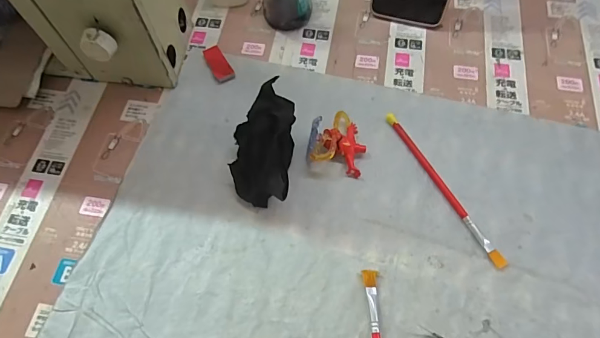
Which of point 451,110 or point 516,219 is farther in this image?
point 451,110

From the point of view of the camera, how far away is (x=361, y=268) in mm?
298

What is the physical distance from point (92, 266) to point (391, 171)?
25.5cm

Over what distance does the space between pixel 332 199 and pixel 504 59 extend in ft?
0.75

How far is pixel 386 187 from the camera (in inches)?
12.79

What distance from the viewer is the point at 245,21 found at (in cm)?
41.5

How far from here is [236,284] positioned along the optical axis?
11.59 inches

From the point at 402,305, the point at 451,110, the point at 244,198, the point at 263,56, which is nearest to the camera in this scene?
the point at 402,305

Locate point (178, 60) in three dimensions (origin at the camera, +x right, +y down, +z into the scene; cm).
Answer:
(-12.0, -10.8, 38.1)

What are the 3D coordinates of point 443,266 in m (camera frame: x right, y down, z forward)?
(0.110, 0.075, 0.295)

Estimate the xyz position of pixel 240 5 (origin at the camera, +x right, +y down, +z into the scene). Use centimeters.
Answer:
(-6.6, -18.1, 42.6)

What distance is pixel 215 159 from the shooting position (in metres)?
0.34

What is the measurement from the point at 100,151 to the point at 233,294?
18.3 cm

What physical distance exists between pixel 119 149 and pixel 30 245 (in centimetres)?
10.4

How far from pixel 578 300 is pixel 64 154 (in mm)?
439

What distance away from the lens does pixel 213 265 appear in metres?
0.30

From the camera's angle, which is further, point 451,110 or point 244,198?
point 451,110

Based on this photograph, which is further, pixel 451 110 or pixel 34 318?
pixel 451 110

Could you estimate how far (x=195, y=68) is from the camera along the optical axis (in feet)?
1.26

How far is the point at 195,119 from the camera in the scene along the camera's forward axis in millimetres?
361

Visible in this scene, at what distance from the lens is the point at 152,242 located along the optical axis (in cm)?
31.0

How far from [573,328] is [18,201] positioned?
17.69 inches

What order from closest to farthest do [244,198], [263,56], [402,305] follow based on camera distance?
[402,305] < [244,198] < [263,56]
